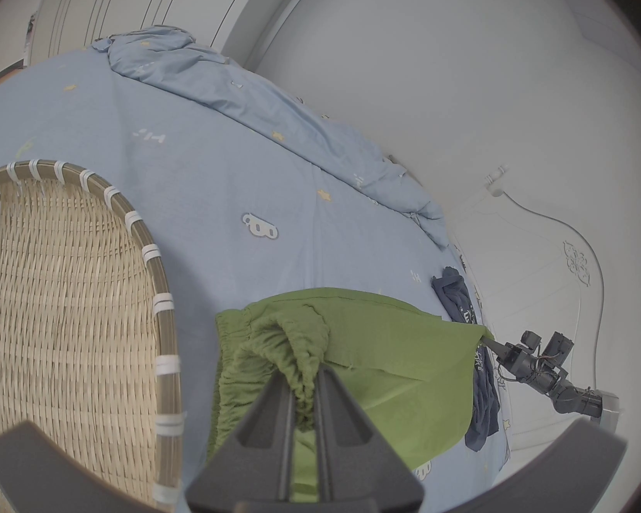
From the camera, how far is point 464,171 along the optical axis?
121.4 cm

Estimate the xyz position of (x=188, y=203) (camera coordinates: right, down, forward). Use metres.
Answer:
(-0.153, -0.064, 0.202)

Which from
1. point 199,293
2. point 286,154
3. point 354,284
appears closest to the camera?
point 199,293

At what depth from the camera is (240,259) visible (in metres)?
0.210

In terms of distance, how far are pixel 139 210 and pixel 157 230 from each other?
0.114 ft

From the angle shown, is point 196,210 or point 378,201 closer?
point 196,210

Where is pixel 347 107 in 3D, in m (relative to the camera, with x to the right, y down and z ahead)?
(0.199, -1.026, 1.195)

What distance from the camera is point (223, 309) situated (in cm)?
17.0

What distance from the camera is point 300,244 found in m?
0.284

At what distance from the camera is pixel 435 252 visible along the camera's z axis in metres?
0.755

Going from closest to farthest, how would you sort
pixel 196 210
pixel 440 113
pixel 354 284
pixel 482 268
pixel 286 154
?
pixel 196 210
pixel 354 284
pixel 286 154
pixel 482 268
pixel 440 113

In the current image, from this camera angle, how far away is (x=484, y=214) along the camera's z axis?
3.226 ft

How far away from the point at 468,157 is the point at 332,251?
159.1cm

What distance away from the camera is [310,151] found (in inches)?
18.15

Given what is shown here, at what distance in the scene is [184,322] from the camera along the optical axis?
142mm

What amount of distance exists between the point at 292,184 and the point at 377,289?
24.4 centimetres

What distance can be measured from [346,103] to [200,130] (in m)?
1.274

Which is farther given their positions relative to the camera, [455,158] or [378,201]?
[455,158]

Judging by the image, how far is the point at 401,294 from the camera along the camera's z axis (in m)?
0.397

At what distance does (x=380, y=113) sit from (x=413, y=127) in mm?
276

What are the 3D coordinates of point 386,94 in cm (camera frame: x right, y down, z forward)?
(46.3, -108.7, 111.0)

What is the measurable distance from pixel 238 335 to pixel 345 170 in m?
0.485

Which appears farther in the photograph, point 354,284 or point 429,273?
point 429,273
